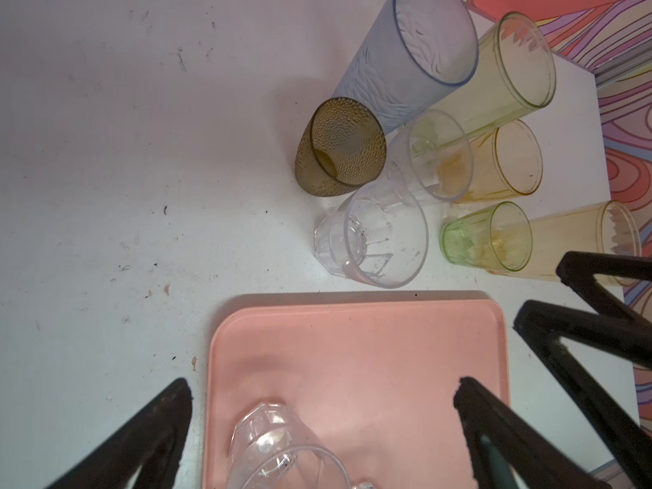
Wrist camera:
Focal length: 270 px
In the depth comparison of the spot at <107, 190> and the spot at <348, 379>, the closer one is the spot at <107, 190>.
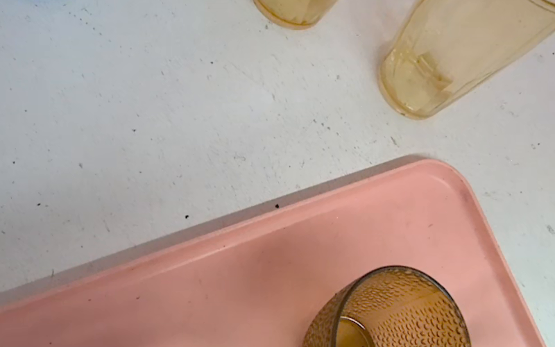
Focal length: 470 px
In the depth comparison of the spot at <137, 192> and the spot at <243, 26>, the closer one is the spot at <137, 192>.
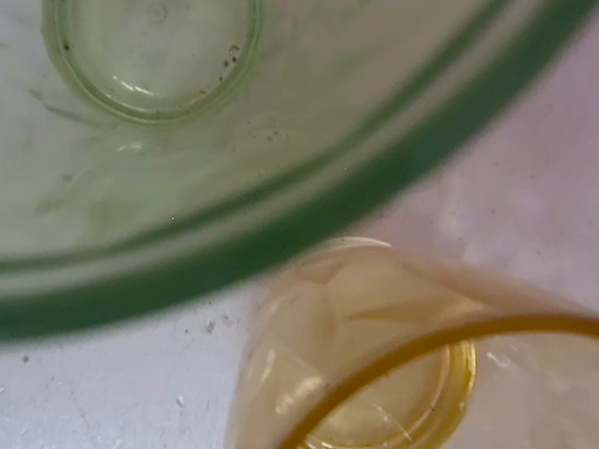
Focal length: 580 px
In the depth comparison of the spot at <153, 55> and the spot at <569, 208>, the closer one is the spot at <153, 55>.
